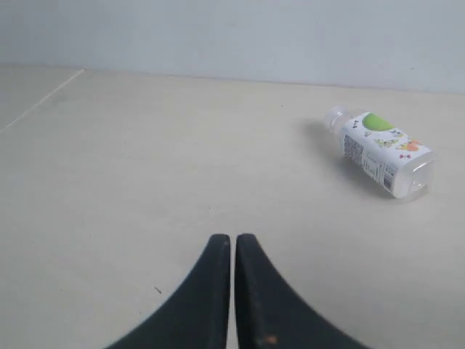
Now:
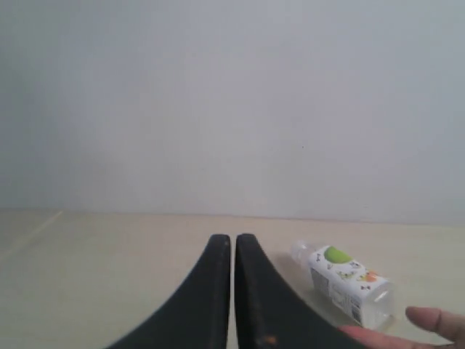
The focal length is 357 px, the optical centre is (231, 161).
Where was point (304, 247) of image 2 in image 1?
[340, 114]
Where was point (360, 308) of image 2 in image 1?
[394, 177]
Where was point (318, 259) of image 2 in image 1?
[355, 126]
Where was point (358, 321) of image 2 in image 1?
[389, 189]
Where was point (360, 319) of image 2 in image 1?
[391, 187]
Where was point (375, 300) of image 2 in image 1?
[413, 170]
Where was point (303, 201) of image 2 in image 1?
[344, 65]
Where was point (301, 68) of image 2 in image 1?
out of view
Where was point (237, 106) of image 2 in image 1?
out of view
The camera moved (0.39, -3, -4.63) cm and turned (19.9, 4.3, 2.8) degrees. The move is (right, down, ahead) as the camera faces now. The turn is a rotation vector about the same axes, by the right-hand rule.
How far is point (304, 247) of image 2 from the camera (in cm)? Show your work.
Same point in image 1: (340, 114)
Lens distortion: small
Without the rotation = (340, 114) rotated by (-19.9, -4.3, -2.8) degrees = (313, 235)
Parallax in y = 235 - 247 = -12 px
Pixels from centre = 235 - 161 = 74 px
Depth = (focal length · move down - pixels from centre · move ahead) / parallax = (357 · (-3) - 74 · (-4.63)) / (-12) = (-1071 - (-342.62)) / (-12) = -728.38 / (-12) = 60.7 cm
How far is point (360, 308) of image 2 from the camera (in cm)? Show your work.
Same point in image 1: (394, 177)
Lens distortion: small
Without the rotation = (394, 177) rotated by (-19.9, -4.3, -2.8) degrees = (377, 298)
Parallax in x = 377 - 360 = 17 px
Pixels from centre = 377 - 231 = 146 px
Depth = (focal length · move right - pixels from centre · move ahead) / parallax = (357 · 0.39 - 146 · (-4.63)) / 17 = (139.23 - (-675.98)) / 17 = 815.21 / 17 = 48.0 cm
